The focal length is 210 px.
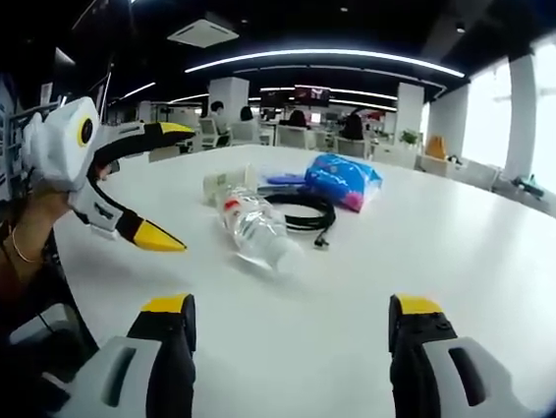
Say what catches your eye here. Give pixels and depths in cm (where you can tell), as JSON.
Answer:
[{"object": "black cable", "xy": [300, 210]}, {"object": "blue plastic bag", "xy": [344, 179], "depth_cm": 38.6}]

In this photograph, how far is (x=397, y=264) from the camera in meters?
0.228

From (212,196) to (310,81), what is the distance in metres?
6.167

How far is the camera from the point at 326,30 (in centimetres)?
286.9

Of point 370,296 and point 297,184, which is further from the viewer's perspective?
point 297,184

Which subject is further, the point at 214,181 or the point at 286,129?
the point at 286,129

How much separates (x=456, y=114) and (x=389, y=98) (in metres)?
2.122

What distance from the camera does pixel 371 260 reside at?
23.9 centimetres

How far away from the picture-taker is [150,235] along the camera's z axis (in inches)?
6.45

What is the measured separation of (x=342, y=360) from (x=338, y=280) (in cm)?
9.5

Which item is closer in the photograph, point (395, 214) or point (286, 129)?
point (395, 214)

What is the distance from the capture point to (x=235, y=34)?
315.1cm

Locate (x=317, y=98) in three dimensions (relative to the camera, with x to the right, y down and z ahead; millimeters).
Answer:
(741, -2108, 3552)

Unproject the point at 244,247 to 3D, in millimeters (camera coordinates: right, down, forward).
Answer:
(-36, 41, 219)

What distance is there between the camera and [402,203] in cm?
44.1

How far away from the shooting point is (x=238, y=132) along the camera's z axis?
3754mm

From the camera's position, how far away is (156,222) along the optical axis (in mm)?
297

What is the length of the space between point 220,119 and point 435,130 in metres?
5.536
